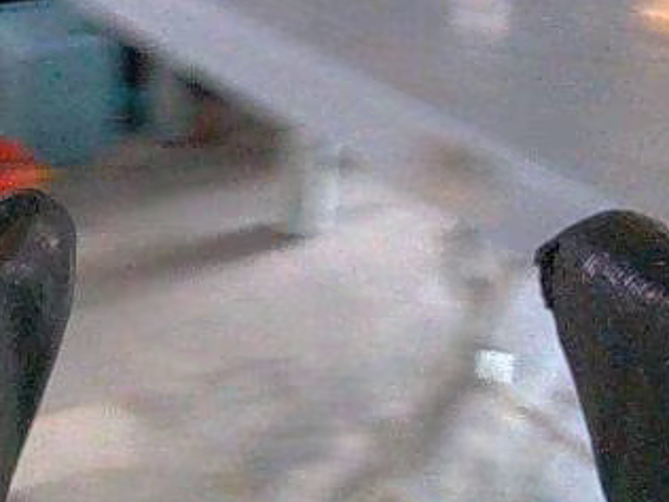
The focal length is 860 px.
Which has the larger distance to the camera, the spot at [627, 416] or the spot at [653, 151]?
the spot at [653, 151]

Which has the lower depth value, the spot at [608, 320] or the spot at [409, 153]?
the spot at [608, 320]

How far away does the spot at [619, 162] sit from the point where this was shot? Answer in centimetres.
about 32.7 cm

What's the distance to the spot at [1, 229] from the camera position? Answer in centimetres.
about 8.2 cm

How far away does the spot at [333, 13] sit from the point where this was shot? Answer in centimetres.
about 43.1 cm

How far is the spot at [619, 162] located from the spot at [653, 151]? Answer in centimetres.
about 2.1 cm

